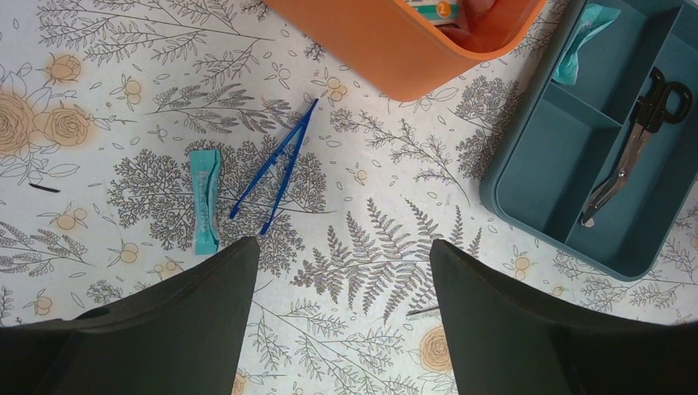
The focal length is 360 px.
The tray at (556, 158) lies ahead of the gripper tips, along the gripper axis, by 13 centimeters.
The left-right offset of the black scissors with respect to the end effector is 26 centimeters to the right.
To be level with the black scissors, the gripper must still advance 17 centimeters.
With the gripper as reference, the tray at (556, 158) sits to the right.
